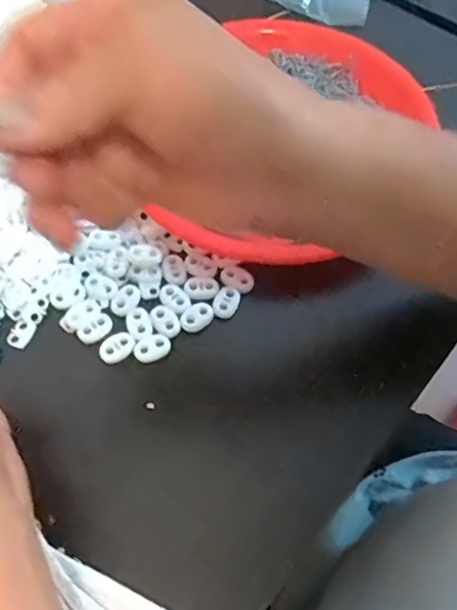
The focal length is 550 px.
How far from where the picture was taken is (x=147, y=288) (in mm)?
357

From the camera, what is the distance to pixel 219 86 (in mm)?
196

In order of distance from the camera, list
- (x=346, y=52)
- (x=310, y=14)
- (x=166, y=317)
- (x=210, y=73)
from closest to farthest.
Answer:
(x=210, y=73)
(x=166, y=317)
(x=346, y=52)
(x=310, y=14)

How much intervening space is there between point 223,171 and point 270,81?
0.04 m

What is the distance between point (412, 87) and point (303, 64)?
3.45 inches

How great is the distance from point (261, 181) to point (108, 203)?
0.07m

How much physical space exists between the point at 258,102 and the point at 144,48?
4.2 cm

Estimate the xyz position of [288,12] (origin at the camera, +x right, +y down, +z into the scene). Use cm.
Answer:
(5.3, -25.7, 51.1)

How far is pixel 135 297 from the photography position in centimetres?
35.4

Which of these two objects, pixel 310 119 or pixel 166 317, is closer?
pixel 310 119

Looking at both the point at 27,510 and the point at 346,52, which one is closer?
the point at 27,510

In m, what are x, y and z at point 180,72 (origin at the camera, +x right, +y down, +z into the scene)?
(-0.017, -0.079, 0.194)

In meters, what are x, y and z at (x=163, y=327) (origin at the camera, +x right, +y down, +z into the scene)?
(-0.041, 0.015, 0.343)

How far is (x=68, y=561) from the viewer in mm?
271

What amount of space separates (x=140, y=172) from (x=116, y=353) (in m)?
0.14

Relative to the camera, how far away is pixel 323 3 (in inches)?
20.60

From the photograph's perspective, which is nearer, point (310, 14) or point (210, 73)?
point (210, 73)

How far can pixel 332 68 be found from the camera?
1.489 ft

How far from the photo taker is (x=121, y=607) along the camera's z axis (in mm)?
257

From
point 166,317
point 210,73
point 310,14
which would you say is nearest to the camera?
point 210,73

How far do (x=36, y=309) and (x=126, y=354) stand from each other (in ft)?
0.22

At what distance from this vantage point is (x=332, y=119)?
21.0cm

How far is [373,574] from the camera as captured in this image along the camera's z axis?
0.32 meters
